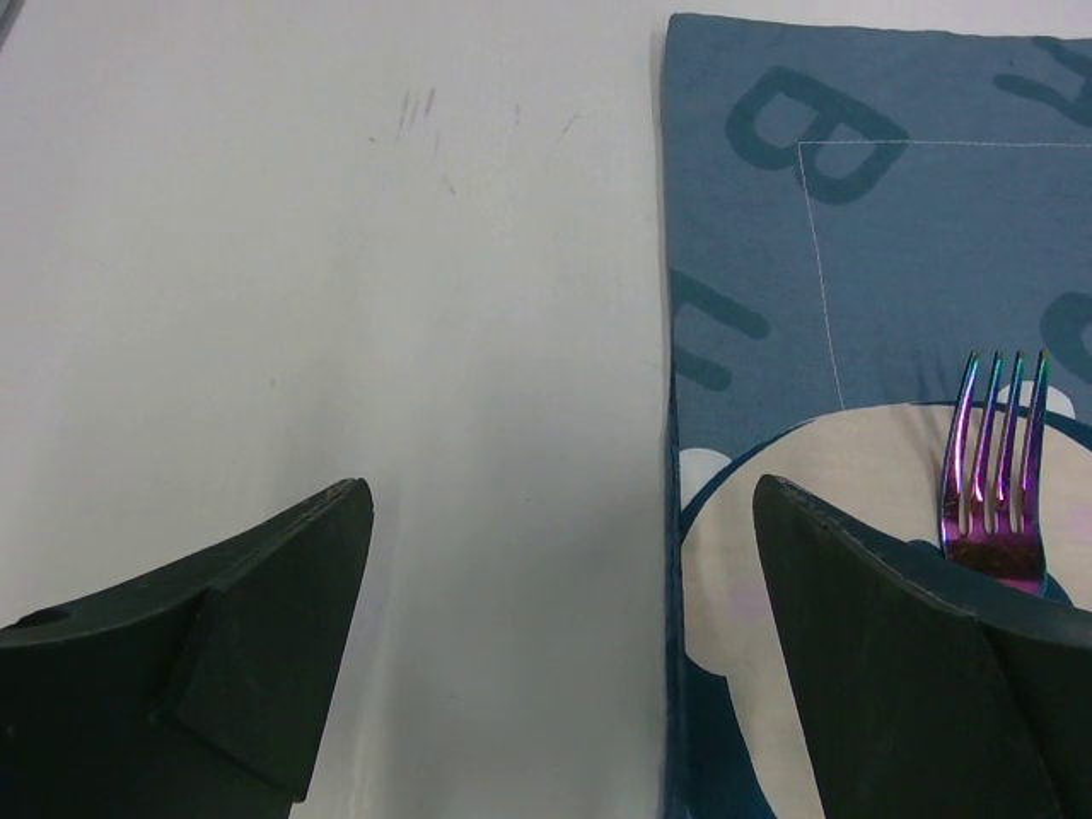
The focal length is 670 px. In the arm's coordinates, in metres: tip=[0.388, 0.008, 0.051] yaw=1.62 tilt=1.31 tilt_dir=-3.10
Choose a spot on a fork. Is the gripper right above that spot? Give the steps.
Fork: at (992, 536)
Going straight down, the gripper lands at: (560, 534)
Error right in the picture ≈ 0.116 m
Error up in the picture ≈ -0.002 m
Picture right, in the arm's axes = (cos(yaw), sin(yaw)) = (cos(1.62), sin(1.62)) = (-0.049, 0.999)
Picture up, in the arm's axes = (-sin(yaw), cos(yaw)) = (-0.999, -0.049)
Move = error right × picture right + error up × picture up = 0.116 × (-0.049, 0.999) + (-0.002) × (-0.999, -0.049) = (-0.004, 0.116) m
New position = tip + move = (0.388, 0.008) + (-0.004, 0.116) = (0.384, 0.124) m
Distance to move = √((-0.004)² + 0.116²) = 0.116 m
Lined up (within 0.02 m)? 0.116 ≥ 0.02, so no
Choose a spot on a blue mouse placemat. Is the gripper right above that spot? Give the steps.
Blue mouse placemat: at (877, 191)
Going straight down, the gripper lands at: (560, 534)
Error right in the picture ≈ 0.107 m
Error up in the picture ≈ 0.115 m
Picture right, in the arm's axes = (cos(yaw), sin(yaw)) = (cos(1.62), sin(1.62)) = (-0.049, 0.999)
Picture up, in the arm's axes = (-sin(yaw), cos(yaw)) = (-0.999, -0.049)
Move = error right × picture right + error up × picture up = 0.107 × (-0.049, 0.999) + 0.115 × (-0.999, -0.049) = (-0.120, 0.101) m
New position = tip + move = (0.388, 0.008) + (-0.120, 0.101) = (0.268, 0.109) m
Distance to move = √((-0.120)² + 0.101²) = 0.157 m
Lined up (within 0.02 m)? 0.157 ≥ 0.02, so no
